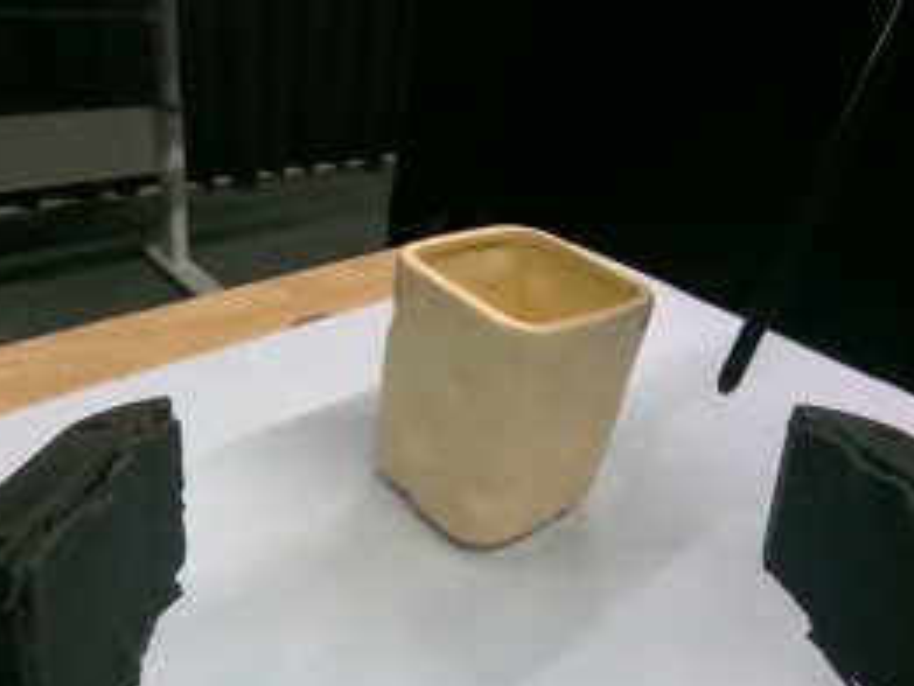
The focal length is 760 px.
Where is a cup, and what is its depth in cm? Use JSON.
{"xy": [495, 376], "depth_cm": 27.2}
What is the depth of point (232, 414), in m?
0.385
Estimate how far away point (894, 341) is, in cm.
88.9
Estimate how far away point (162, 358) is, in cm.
45.7
